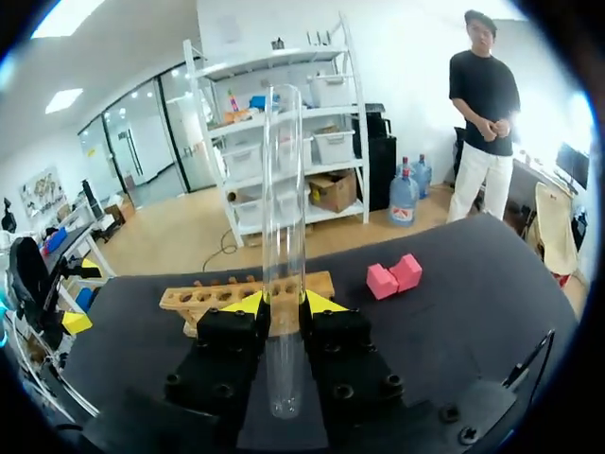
Determine the distance from the pink block at pixel column 396, row 276 to the test tube at pixel column 285, row 237.
approximately 0.278 metres
Depth of the spot at pixel column 161, row 96 from the viewer?
approximately 2.333 metres
how far is it the spot at pixel column 393, row 291 to the spot at pixel column 175, row 357
approximately 0.368 metres
The pink block at pixel column 396, row 276 — depth?
approximately 0.285 metres
What distance separates the test tube at pixel column 285, row 237 from the camera?
approximately 0.086 metres
Guess how far the spot at pixel column 175, row 357 is from the lens.
approximately 0.225 metres
